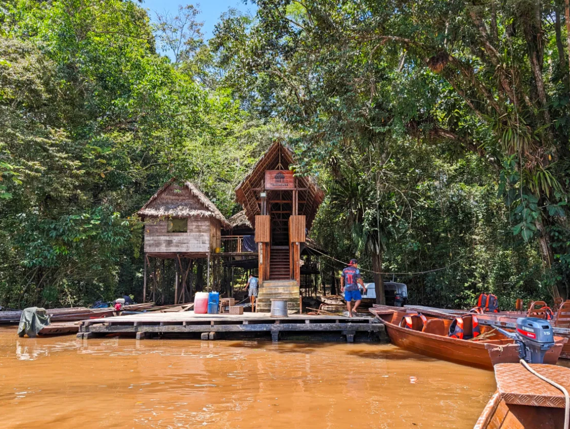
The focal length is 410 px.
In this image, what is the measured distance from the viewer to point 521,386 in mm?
3023

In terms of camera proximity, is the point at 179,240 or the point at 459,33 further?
the point at 179,240

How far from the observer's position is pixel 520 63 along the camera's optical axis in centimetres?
1047

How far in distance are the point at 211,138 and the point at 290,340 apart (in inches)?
535

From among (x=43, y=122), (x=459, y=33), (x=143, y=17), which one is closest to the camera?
(x=459, y=33)

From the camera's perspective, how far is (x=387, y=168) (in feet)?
46.9

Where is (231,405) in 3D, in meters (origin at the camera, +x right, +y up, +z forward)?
(-0.60, -2.17, 4.71)

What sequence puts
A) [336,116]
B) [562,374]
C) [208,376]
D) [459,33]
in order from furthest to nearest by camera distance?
[336,116], [459,33], [208,376], [562,374]

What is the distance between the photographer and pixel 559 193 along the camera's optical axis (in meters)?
9.92

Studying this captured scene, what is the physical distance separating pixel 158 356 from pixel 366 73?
8.59 meters

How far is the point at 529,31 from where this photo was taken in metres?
10.3

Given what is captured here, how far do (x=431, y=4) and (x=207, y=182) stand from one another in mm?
14574

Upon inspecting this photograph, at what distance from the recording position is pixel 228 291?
2352 cm

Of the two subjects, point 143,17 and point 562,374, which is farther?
point 143,17

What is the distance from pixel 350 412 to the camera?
447cm

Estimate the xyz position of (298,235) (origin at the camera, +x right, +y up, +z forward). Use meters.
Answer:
(0.46, -0.75, 14.39)

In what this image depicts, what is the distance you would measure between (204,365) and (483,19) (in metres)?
10.4

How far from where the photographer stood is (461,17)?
944 centimetres

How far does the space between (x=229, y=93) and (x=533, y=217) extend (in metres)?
16.8

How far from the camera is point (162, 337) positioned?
11.0 metres

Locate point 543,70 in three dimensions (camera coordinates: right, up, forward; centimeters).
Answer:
(787, 438, 1259)

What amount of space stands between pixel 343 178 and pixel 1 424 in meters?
13.4
